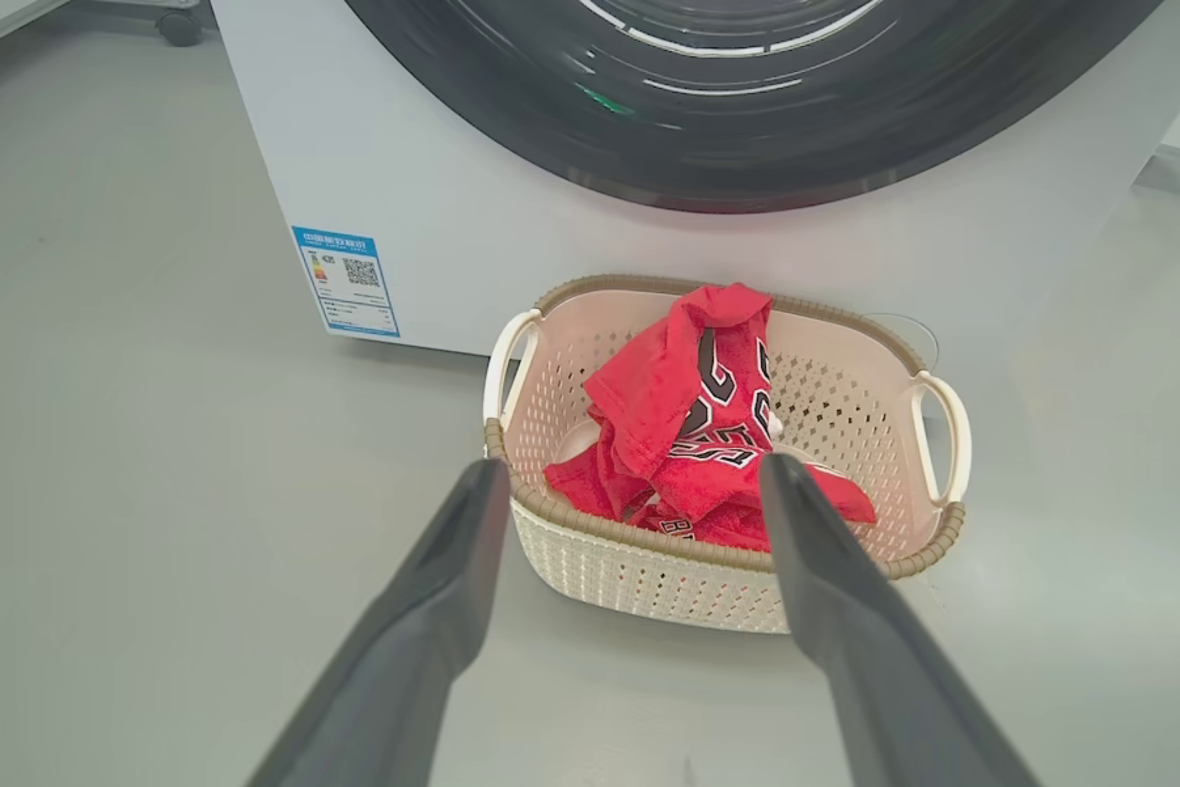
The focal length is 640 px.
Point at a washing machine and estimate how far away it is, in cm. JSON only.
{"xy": [819, 101], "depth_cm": 34.4}
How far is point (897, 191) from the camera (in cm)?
41.2
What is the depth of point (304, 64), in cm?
37.0
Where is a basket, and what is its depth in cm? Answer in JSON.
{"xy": [849, 379], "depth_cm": 45.3}
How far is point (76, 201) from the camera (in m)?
0.629
